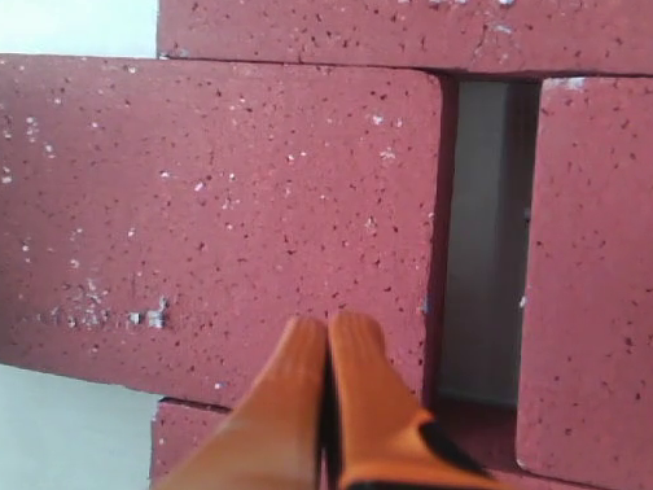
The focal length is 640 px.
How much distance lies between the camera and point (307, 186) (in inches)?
8.25

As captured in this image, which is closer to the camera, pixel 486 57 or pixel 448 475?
pixel 448 475

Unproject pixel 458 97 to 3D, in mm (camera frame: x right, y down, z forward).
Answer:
(47, -52, 223)

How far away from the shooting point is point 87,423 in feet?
1.016

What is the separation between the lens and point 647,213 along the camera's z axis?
0.588 feet

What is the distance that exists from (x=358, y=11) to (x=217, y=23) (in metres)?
0.049

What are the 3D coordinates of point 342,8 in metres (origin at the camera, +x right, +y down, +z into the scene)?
(0.005, -0.075, 0.197)

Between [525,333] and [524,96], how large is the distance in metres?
0.085

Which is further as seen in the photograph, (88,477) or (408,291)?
(88,477)

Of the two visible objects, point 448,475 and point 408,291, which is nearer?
point 448,475

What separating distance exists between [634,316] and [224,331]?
0.428 ft

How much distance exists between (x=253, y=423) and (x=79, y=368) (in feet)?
0.609

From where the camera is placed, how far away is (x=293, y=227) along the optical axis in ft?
0.700

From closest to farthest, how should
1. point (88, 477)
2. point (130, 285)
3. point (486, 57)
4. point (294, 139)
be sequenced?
point (486, 57) < point (294, 139) < point (130, 285) < point (88, 477)

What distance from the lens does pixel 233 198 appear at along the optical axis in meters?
0.218

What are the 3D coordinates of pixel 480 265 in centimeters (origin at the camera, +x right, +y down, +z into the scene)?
(5.8, 0.7, 24.1)

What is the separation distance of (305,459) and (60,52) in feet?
0.857

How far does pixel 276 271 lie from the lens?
0.217 m

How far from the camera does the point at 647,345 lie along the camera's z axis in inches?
7.28

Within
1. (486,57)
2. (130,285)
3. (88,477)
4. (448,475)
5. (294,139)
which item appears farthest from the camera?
(88,477)

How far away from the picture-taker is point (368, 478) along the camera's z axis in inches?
2.76

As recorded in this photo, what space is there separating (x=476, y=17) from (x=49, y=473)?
11.22 inches

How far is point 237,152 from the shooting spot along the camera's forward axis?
0.706 ft
